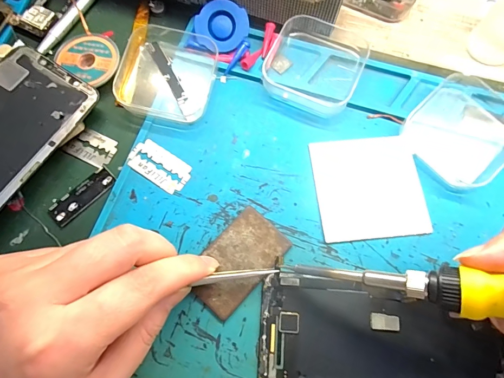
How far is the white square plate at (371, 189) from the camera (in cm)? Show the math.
Edge pixels: (315, 194), (420, 183)
Physical size ≈ 6.9 cm
Apparent size = √((420 - 315)² + (194 - 183)²) = 106 px
Focal length ≈ 330 px
Distance from the camera = focal length · physical size / apparent size = 330 · 6.9 / 106 = 21.5 cm
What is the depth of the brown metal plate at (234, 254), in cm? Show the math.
Edge pixels: (271, 222), (200, 301)
Physical size ≈ 6.4 cm
Apparent size = √((271 - 200)² + (301 - 222)²) = 106 px
Distance from the camera = focal length · physical size / apparent size = 330 · 6.4 / 106 = 19.9 cm
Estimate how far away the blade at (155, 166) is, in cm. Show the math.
Edge pixels: (132, 149), (185, 184)
Physical size ≈ 4.2 cm
Apparent size = √((185 - 132)² + (184 - 149)²) = 64 px
Distance from the camera = focal length · physical size / apparent size = 330 · 4.2 / 64 = 21.7 cm
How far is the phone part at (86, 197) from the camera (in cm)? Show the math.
Edge pixels: (53, 219), (110, 172)
Physical size ≈ 4.8 cm
Apparent size = √((110 - 53)² + (219 - 172)²) = 74 px
Distance from the camera = focal length · physical size / apparent size = 330 · 4.8 / 74 = 21.4 cm
